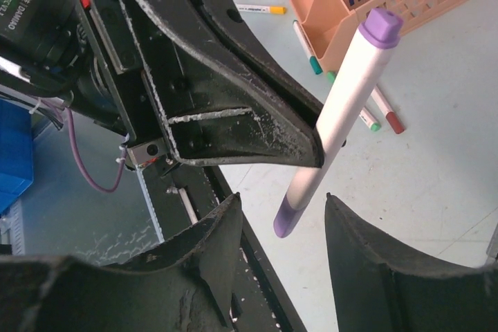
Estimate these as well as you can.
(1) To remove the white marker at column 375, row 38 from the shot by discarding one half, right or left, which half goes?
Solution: Right.
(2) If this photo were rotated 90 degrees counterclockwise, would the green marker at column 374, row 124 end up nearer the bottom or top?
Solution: Top.
